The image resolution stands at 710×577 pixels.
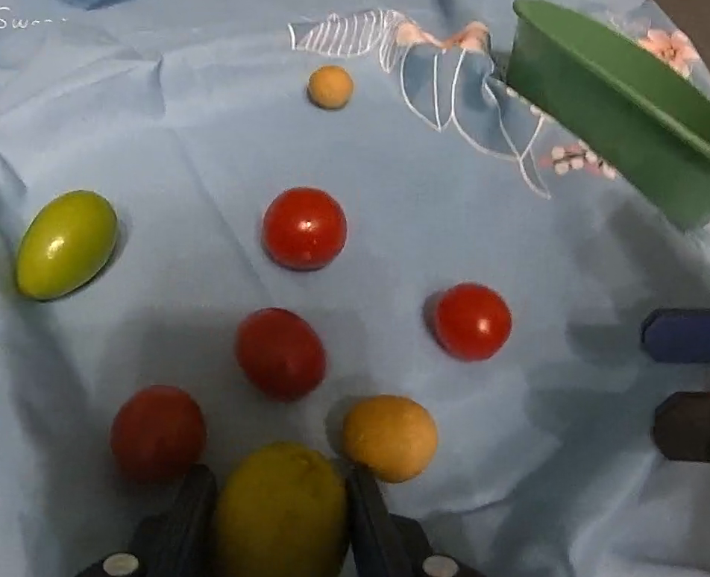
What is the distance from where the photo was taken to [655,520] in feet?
0.397

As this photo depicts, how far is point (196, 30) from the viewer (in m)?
0.297

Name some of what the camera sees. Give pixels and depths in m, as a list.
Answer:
- smaller tan ball (329, 86): 0.244 m
- yellow-green lemon-like fruit (277, 540): 0.084 m
- shiny green fruit (66, 244): 0.136 m
- green bowl (628, 101): 0.194 m

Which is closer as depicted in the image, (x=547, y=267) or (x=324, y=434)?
(x=324, y=434)

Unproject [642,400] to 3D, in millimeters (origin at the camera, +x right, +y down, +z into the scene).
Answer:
(109, 36, 142)

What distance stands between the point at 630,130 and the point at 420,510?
217 millimetres

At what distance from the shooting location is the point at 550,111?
0.783 feet

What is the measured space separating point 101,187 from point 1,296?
0.086m

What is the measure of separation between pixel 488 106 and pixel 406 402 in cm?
20.6

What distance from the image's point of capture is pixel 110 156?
200mm

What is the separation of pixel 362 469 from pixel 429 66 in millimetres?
253

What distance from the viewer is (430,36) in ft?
0.947

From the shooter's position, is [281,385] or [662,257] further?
[662,257]

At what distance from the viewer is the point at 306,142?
0.751ft

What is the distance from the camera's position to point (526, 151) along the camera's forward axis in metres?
0.239

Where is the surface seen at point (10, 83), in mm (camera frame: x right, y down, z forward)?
(-201, -140, 203)

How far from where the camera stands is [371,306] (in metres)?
0.170

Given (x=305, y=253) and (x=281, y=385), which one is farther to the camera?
(x=305, y=253)
